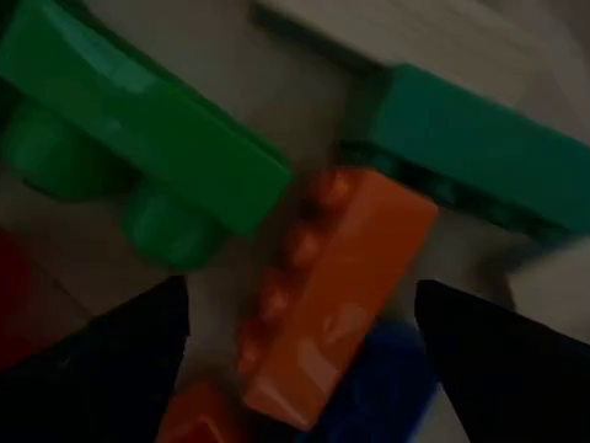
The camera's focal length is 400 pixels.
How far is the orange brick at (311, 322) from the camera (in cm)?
9.7
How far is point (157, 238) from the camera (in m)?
0.094
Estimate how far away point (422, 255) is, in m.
0.129
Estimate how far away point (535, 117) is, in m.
0.120
